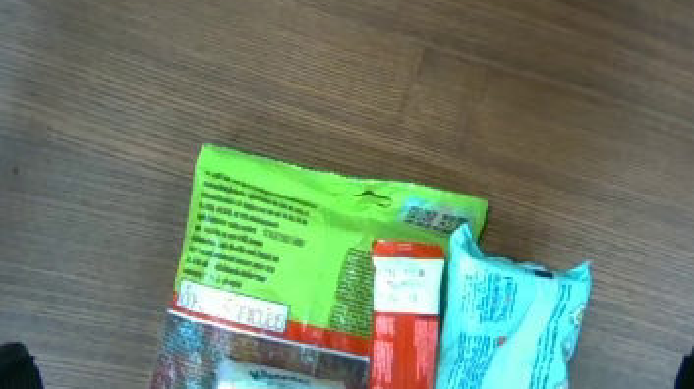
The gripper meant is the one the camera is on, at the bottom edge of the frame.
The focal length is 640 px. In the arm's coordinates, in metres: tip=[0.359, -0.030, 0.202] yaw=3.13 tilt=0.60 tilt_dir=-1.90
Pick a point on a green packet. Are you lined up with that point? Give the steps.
Green packet: at (286, 221)
Spot straight below the gripper: (267, 274)
Gap right in the picture ≈ 0.008 m
Gap up in the picture ≈ 0.023 m
Picture right, in the arm's axes = (cos(yaw), sin(yaw)) = (cos(3.13), sin(3.13)) = (-1.000, 0.012)
Picture up, in the arm's axes = (-sin(yaw), cos(yaw)) = (-0.012, -1.000)
Move = gap right × picture right + gap up × picture up = 0.008 × (-1.000, 0.012) + 0.023 × (-0.012, -1.000) = (-0.008, -0.023) m
New position = tip + move = (0.359, -0.030) + (-0.008, -0.023) = (0.351, -0.053) m
Length of the move = √((-0.008)² + (-0.023)²) = 0.024 m
Lined up (within 0.02 m)? 0.024 ≥ 0.02, so no
